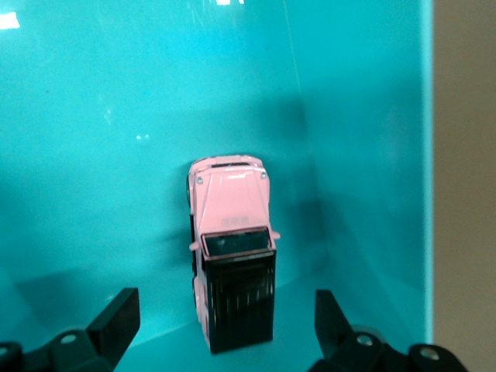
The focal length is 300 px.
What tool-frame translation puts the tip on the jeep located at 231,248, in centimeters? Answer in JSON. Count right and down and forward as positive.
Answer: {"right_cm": 0.0, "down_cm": -2.2, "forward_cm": 1.5}
